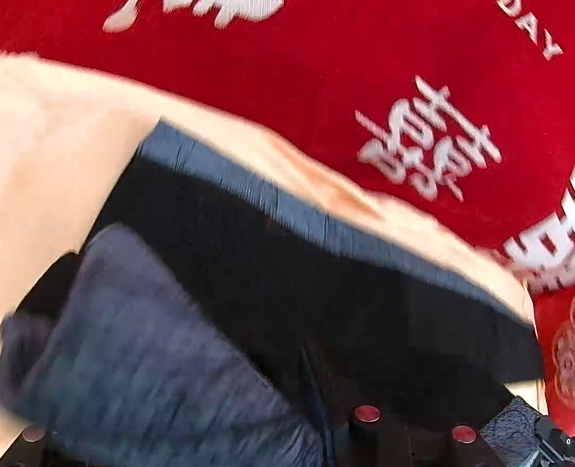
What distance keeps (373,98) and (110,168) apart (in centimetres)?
26.7

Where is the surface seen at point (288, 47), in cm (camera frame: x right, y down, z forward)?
(0.6, -17.9, 27.6)

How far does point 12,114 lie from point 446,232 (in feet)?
1.832

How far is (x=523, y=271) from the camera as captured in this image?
0.539 metres

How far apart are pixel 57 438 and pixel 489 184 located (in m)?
0.486

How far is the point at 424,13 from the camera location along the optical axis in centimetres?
26.9

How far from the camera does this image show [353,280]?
323 millimetres

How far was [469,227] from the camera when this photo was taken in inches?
17.57

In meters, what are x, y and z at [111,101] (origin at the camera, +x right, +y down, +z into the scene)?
(-0.165, -0.133, 0.263)

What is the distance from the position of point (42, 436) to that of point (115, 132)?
0.261 meters

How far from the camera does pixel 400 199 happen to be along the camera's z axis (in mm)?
410

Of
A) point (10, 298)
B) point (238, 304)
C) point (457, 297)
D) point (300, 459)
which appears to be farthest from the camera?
point (457, 297)

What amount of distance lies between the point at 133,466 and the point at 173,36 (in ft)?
1.055

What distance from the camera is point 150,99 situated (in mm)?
287

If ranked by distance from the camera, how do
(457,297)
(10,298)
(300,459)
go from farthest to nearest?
1. (457,297)
2. (10,298)
3. (300,459)

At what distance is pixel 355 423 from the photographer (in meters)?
0.076

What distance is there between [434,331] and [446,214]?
17.7cm

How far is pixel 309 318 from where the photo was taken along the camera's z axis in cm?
26.5

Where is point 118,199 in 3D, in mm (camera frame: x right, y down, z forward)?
(-124, -27, 217)

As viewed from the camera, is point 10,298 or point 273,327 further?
point 273,327

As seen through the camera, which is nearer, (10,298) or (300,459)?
(300,459)

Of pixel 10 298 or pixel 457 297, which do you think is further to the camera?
pixel 457 297

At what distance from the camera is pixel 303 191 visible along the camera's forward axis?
0.357 metres
